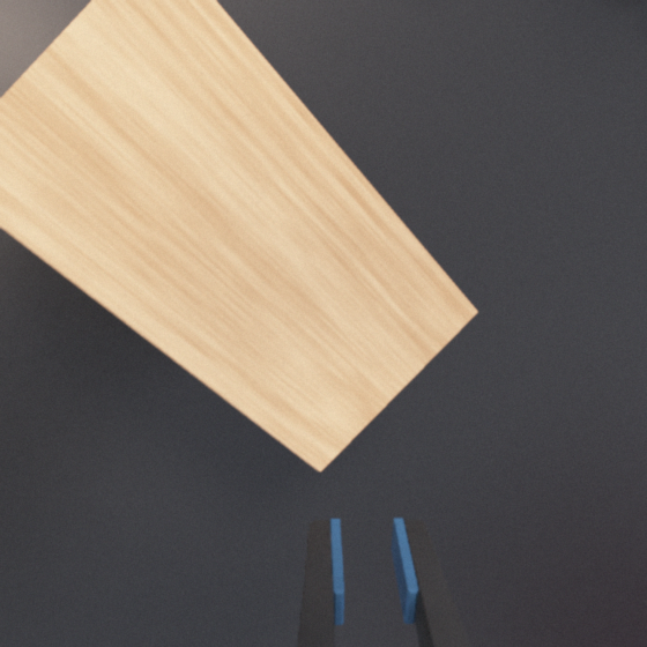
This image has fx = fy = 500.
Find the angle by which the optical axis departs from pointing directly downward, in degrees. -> around 24°
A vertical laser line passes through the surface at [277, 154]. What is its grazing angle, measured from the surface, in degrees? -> around 90°
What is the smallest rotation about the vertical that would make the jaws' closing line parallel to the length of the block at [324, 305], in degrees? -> around 46°
